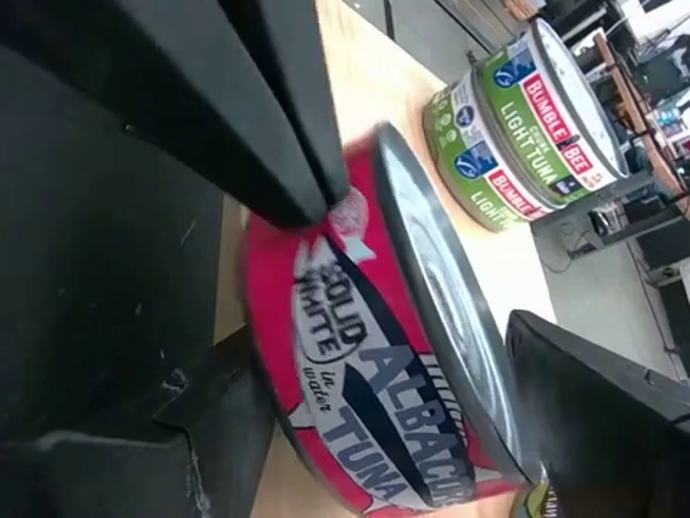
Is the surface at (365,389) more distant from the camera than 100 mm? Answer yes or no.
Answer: no
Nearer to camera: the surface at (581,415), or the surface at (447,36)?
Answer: surface at (581,415)
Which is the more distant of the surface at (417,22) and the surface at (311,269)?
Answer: surface at (417,22)
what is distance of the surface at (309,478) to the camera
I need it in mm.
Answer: 114
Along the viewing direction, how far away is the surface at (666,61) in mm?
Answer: 3061
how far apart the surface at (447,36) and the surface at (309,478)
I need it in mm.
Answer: 3669
